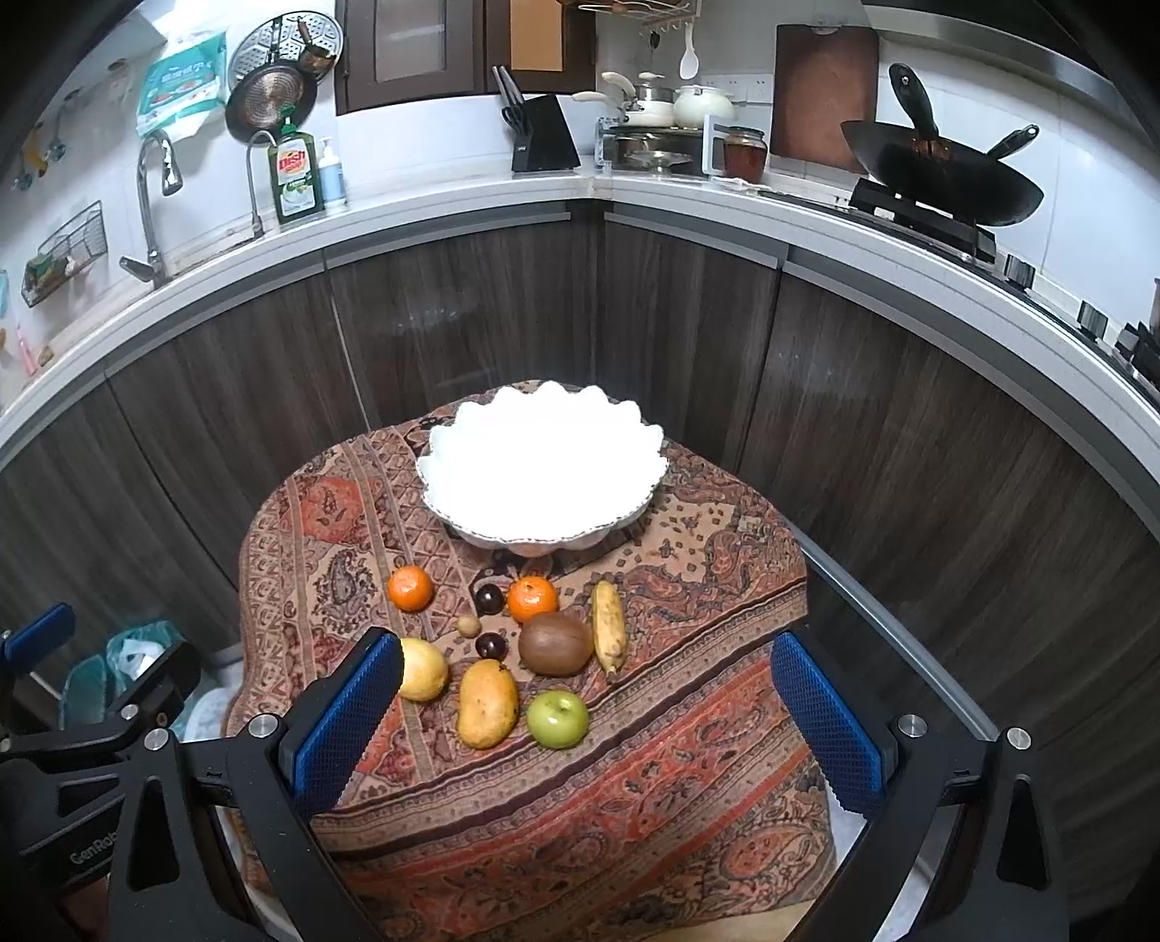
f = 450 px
The physical width of the kiwi comes out to 6.2 cm.
In terms of distance to the camera, between the kiwi and the white scalloped bowl the larger belongs to the white scalloped bowl.
The green apple and the banana differ in depth, and the closer of them is the green apple.
